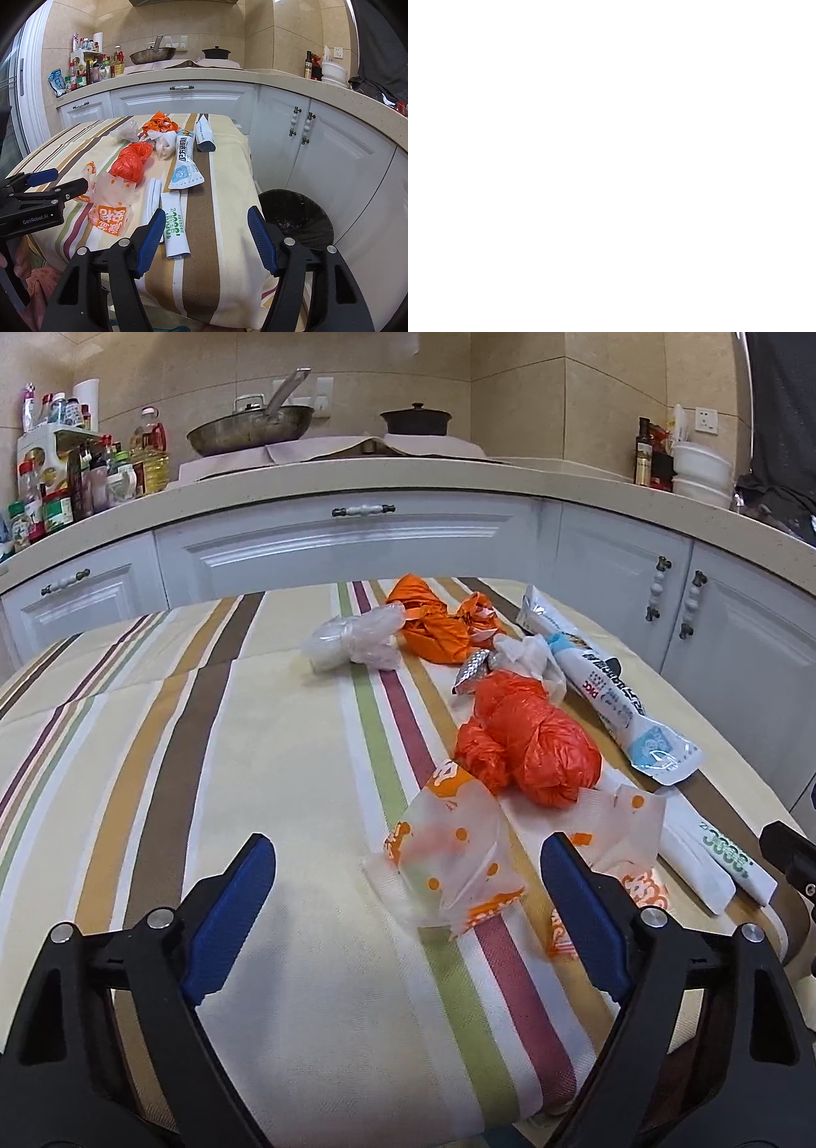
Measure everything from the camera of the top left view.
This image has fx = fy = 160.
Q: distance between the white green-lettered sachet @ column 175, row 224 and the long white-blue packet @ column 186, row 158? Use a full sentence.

Going straight from the white green-lettered sachet @ column 175, row 224 to the long white-blue packet @ column 186, row 158 covers 0.097 metres.

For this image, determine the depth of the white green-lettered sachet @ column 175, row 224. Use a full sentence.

The image puts the white green-lettered sachet @ column 175, row 224 at a depth of 0.138 metres.

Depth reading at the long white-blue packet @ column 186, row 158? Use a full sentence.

Judging by eye, the long white-blue packet @ column 186, row 158 is 0.208 metres from the camera.

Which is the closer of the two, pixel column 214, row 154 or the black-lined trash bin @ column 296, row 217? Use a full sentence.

Out of pixel column 214, row 154 and the black-lined trash bin @ column 296, row 217, closest to the camera is pixel column 214, row 154.

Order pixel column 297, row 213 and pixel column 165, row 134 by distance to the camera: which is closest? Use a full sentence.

When pixel column 297, row 213 and pixel column 165, row 134 are compared by distance to the camera, the closer is pixel column 165, row 134.

